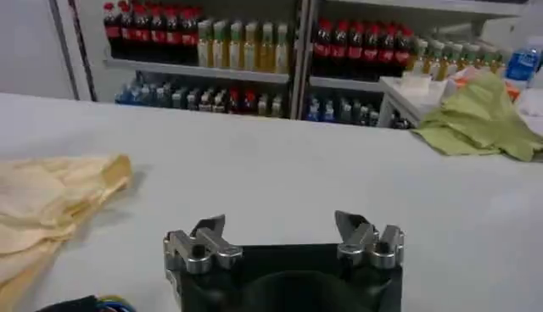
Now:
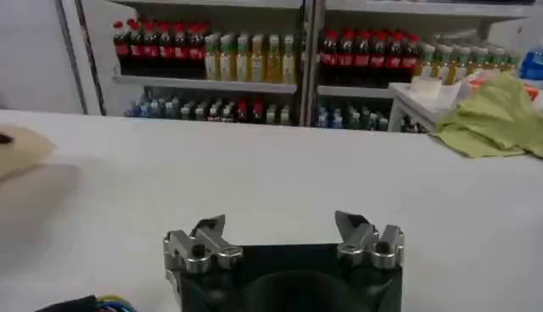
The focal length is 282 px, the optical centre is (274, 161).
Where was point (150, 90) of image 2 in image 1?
[142, 74]
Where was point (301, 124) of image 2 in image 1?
[293, 115]
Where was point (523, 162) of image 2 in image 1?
[497, 161]
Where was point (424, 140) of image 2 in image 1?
[406, 136]
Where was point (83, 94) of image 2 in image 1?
[73, 76]
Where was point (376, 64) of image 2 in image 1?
[368, 56]
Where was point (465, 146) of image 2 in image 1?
[444, 143]
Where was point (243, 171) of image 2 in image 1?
[225, 162]
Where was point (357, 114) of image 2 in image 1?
[349, 107]
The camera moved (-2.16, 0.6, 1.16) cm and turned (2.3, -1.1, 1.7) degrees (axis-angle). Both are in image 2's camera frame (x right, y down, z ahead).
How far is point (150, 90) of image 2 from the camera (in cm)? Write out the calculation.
In image 1: (142, 74)
Lens distortion: small
Corrected for the turn = (142, 74) rotated by (-2.3, 1.1, -1.7) degrees = (148, 91)
Disparity in x = 148 - 150 = -2 px, too small to triangulate
Depth by eye ~ 163.0 cm
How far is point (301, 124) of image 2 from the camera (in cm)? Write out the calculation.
In image 1: (293, 115)
Lens distortion: small
Corrected for the turn = (293, 115) rotated by (-2.3, 1.1, -1.7) degrees = (297, 126)
Disparity in x = 297 - 301 = -4 px, too small to triangulate
Depth by eye ~ 130.6 cm
